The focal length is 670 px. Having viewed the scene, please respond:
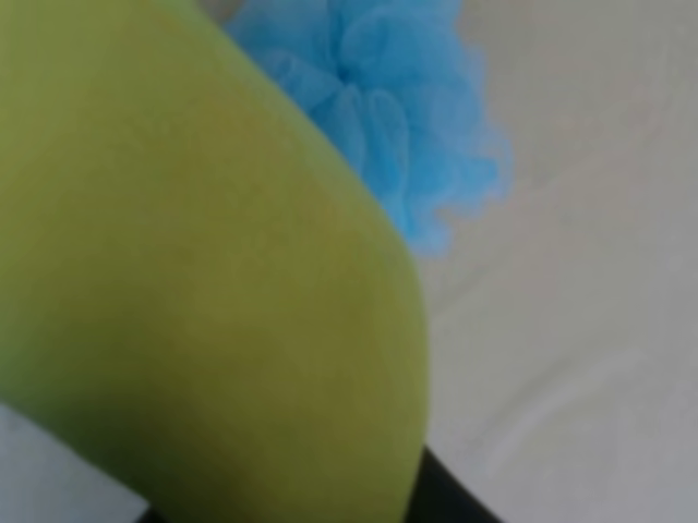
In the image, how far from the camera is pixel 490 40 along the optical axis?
0.362 meters

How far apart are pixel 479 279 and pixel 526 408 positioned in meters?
0.072

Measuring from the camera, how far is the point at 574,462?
0.356 metres

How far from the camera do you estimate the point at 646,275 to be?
0.364 m

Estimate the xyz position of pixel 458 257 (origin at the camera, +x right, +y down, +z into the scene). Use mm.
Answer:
(55, -9, 355)

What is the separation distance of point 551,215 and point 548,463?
0.132m

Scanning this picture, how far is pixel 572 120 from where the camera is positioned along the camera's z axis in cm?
36.4

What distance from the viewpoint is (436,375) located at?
35.1cm

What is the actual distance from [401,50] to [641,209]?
172 millimetres

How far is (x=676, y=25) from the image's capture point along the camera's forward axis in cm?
37.2

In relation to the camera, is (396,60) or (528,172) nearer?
(396,60)

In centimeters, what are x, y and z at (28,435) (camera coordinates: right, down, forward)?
(-16.3, 8.0, 33.7)

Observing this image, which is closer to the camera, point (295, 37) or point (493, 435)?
point (295, 37)

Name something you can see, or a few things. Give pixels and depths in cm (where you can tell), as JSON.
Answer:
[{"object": "pouf", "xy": [381, 110], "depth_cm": 25.8}, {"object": "banana", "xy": [207, 283]}, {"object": "table", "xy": [589, 327], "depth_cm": 36.0}]

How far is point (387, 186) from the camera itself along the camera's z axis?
0.259 meters

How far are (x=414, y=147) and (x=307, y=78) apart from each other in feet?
0.162

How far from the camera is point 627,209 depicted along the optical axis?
365 mm
